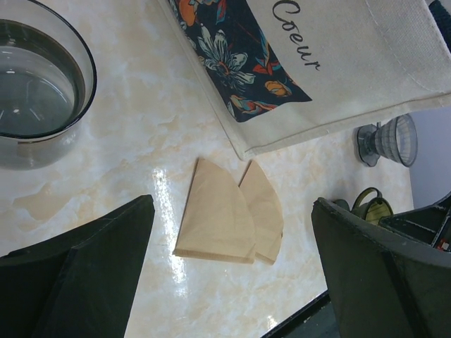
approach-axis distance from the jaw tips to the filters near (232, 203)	116 millimetres
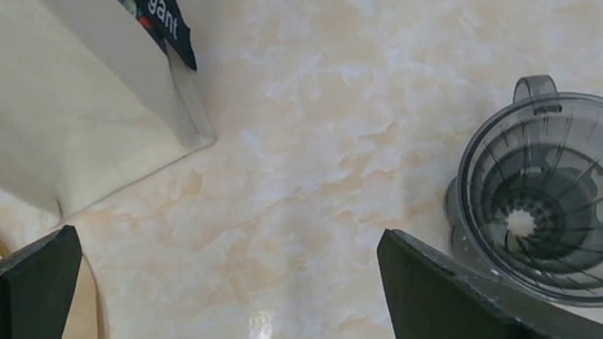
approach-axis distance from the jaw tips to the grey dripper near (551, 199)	99 millimetres
